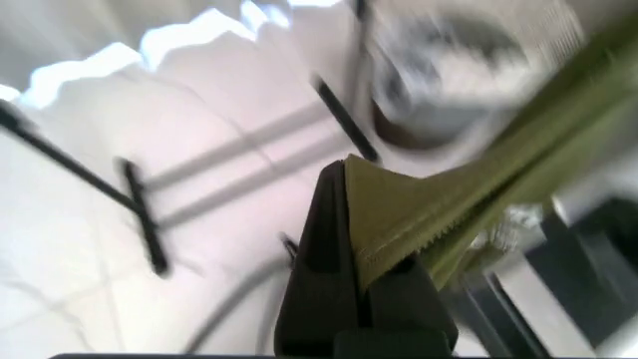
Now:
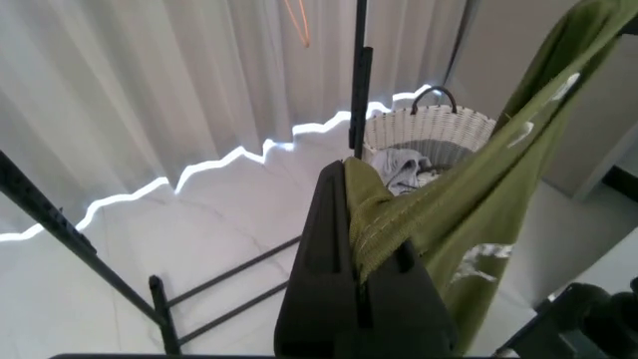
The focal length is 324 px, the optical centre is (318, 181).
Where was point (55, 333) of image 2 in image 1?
[28, 214]
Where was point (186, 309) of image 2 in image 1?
[165, 197]
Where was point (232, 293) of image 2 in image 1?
[215, 183]
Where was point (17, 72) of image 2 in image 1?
out of view
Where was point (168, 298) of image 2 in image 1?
[145, 185]
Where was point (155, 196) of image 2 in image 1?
[123, 72]
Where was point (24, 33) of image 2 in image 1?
out of view
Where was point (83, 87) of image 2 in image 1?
out of view
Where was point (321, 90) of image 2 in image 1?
out of view
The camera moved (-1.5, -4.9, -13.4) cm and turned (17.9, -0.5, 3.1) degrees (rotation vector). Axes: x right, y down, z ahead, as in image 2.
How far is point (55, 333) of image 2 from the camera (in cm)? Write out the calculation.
In image 1: (28, 214)
Lens distortion: small
Corrected for the turn = (28, 214) rotated by (-17.9, 0.5, -3.1) degrees = (11, 340)
Shift in x = 11 - 55 = -44 px
Pixels from centre = 11 - 318 = -307 px
Depth = (focal length · move right - pixels from centre · move ahead) / shift = (324 · (-1.5) - (-307) · (-13.4)) / (-44) = (-486 - 4113.8) / (-44) = -4599.8 / (-44) = 104.5 cm
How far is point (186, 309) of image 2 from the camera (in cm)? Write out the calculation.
In image 1: (165, 197)
Lens distortion: small
Corrected for the turn = (165, 197) rotated by (-17.9, 0.5, -3.1) degrees = (162, 312)
Shift in x = 162 - 186 = -24 px
Pixels from centre = 162 - 318 = -156 px
Depth = (focal length · move right - pixels from centre · move ahead) / shift = (324 · (-1.5) - (-156) · (-13.4)) / (-24) = (-486 - 2090.4) / (-24) = -2576.4 / (-24) = 107.4 cm
